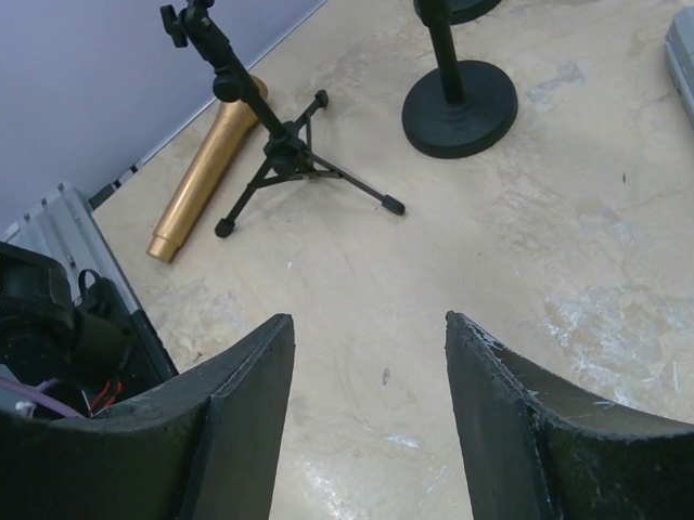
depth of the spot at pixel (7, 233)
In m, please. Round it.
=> 0.64 meters.
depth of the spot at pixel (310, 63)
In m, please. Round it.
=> 0.58 meters.
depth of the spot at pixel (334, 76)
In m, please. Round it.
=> 0.55 meters.
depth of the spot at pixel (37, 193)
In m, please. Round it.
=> 0.63 meters.
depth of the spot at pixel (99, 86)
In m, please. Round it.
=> 0.59 meters.
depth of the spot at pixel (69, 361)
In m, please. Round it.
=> 0.40 meters.
